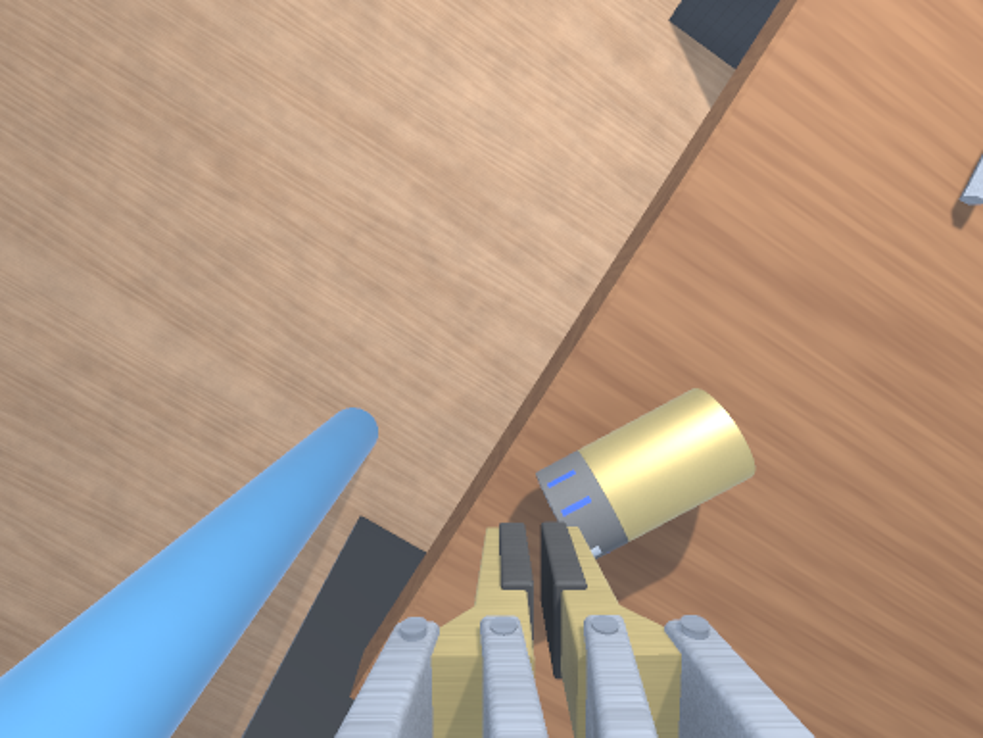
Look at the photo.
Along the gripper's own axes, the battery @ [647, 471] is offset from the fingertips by 4 centimetres to the right, 2 centimetres up and 2 centimetres forward.
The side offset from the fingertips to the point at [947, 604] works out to 17 centimetres to the right.
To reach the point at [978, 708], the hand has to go right.
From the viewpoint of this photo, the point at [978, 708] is 20 centimetres away.
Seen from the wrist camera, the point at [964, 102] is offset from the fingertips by 15 centimetres to the right.
